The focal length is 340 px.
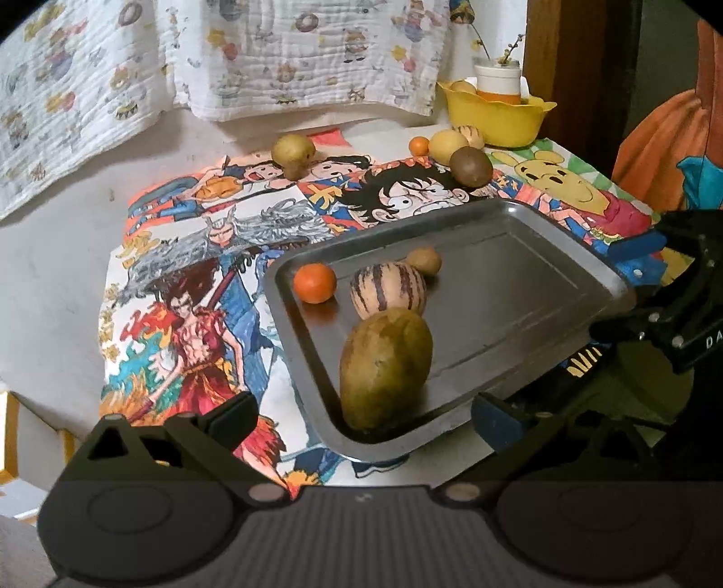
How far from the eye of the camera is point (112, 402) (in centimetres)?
20.3

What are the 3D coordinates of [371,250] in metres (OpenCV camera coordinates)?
(0.006, -0.060, 0.317)

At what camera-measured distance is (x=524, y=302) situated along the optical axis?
268 millimetres

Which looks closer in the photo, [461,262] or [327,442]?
[327,442]

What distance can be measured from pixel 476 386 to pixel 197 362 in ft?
0.68

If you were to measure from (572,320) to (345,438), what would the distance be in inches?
8.44

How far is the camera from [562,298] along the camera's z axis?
26.8 cm

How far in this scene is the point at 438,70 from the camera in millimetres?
477

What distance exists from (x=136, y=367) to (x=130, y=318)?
5.1 centimetres

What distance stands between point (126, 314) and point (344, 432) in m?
0.23

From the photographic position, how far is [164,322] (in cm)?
25.1

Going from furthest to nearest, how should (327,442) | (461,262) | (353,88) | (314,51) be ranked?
(353,88), (314,51), (461,262), (327,442)

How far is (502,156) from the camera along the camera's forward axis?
1.640 ft

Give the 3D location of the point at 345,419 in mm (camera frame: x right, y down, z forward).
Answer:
(-11, 62, 188)

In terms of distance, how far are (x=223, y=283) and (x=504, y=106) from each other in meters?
0.49

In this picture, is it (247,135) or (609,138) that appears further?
(609,138)

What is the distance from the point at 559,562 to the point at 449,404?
0.18 meters

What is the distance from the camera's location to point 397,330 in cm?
17.9

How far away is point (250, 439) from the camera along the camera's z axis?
196mm

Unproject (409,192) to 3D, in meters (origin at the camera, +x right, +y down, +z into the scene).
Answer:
(0.055, -0.148, 0.392)

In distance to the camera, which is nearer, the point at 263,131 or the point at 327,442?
the point at 327,442

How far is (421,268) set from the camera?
275 millimetres

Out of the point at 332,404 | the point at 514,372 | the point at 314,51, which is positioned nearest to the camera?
the point at 332,404
